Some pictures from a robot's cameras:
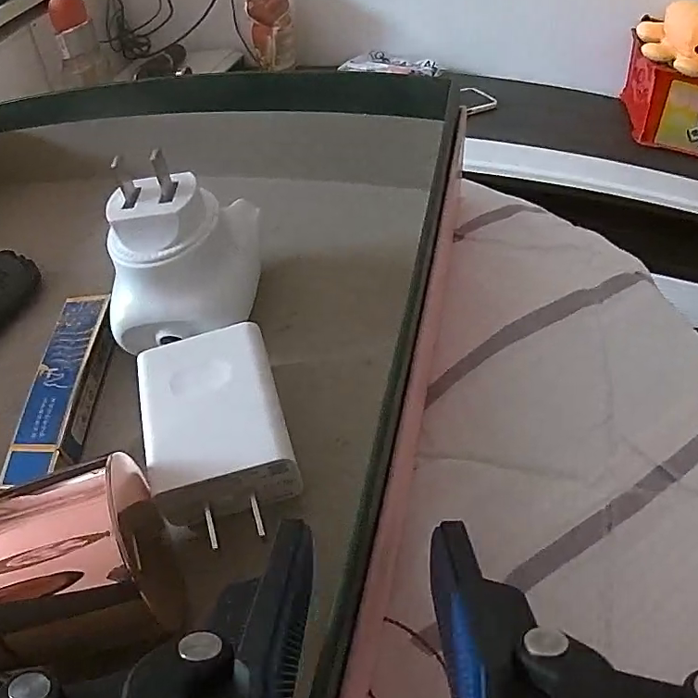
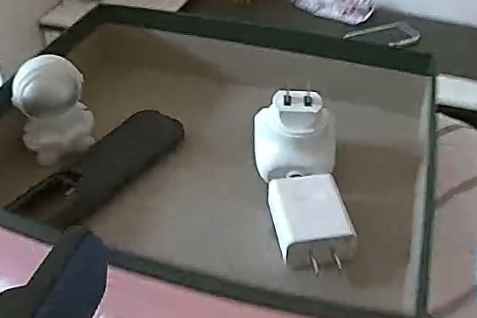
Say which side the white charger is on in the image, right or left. right
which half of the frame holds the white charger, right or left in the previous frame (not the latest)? left
